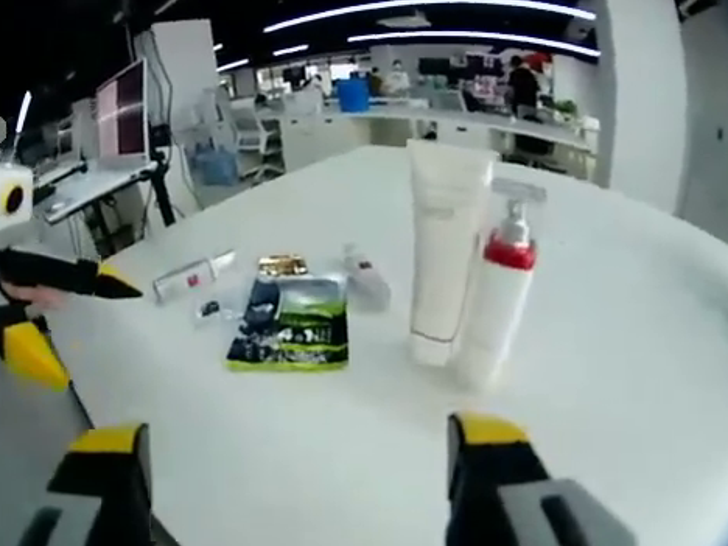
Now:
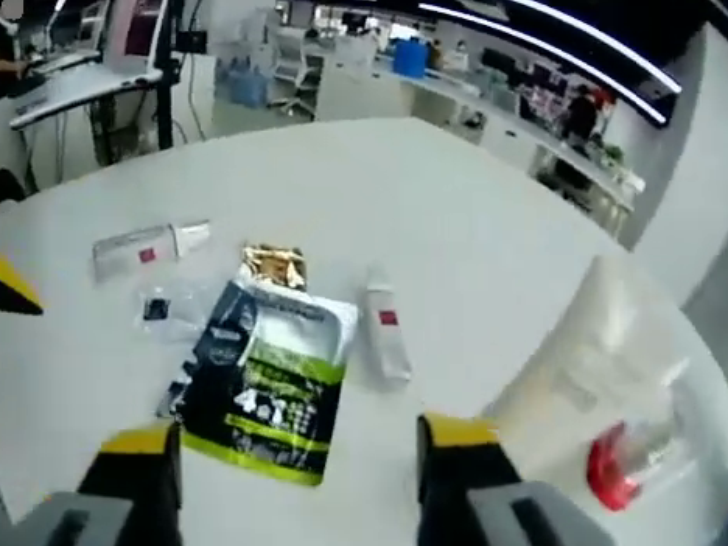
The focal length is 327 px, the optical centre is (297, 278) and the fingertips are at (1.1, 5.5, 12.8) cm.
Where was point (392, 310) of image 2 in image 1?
[367, 261]
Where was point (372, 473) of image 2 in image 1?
[381, 354]
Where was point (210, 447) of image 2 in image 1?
[265, 366]
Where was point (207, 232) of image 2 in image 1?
[232, 258]
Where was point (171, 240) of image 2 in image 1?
[208, 267]
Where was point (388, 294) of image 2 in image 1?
[362, 255]
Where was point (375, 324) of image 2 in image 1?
[357, 271]
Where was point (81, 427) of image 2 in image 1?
[175, 382]
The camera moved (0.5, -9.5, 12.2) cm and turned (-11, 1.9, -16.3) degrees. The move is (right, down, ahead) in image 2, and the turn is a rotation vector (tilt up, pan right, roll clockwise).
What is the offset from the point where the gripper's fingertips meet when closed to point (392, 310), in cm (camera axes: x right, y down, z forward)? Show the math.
Match in image 1: (367, 261)
Lens distortion: small
Corrected for the turn = (367, 261) rotated by (11, -1.9, 16.3) degrees = (368, 217)
Disparity in y = 217 − 310 = -93 px
Pixels from centre = 217 − 278 = -61 px
Depth = (focal length × move down − pixels from centre × move ahead) ÷ disparity = (327 × (-9.5) − (-61) × 12.2) ÷ (-93) = (-3106.5 − (-744.2)) ÷ (-93) = -2362.3 ÷ (-93) = 25.4 cm
Right of the camera ≈ 7.7 cm
Down from the camera ≈ 2.6 cm
Offset = (right, down, depth) − fingertips = (7.7, 2.6, 25.4) − (1.1, 5.5, 12.8) = (6.6, -2.9, 12.6) cm
Between the fingers? no
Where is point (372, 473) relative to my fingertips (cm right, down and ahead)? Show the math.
Match in image 1: (381, 354)
Lens distortion: too large to triangulate
Estimated depth ≈ 18.1 cm
Right of the camera ≈ 4.9 cm
Down from the camera ≈ 12.8 cm
Offset = (right, down, depth) − fingertips = (4.9, 12.8, 18.1) − (1.1, 5.5, 12.8) = (3.8, 7.3, 5.3) cm
Between the fingers? no
